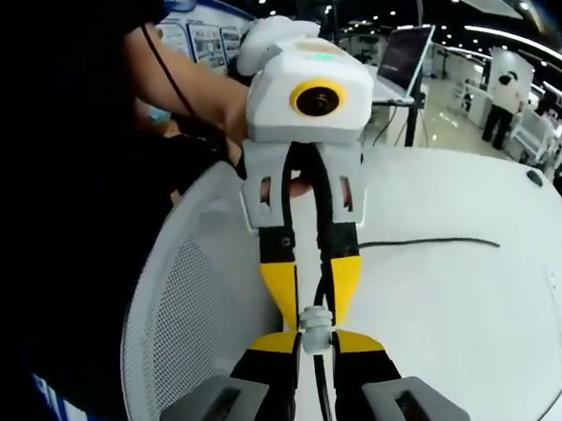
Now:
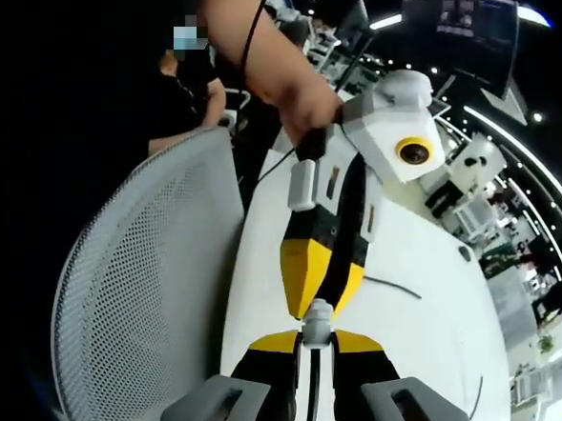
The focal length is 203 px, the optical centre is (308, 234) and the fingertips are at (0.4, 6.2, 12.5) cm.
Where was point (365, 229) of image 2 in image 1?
[343, 211]
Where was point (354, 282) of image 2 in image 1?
[347, 276]
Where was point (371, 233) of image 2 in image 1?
[355, 211]
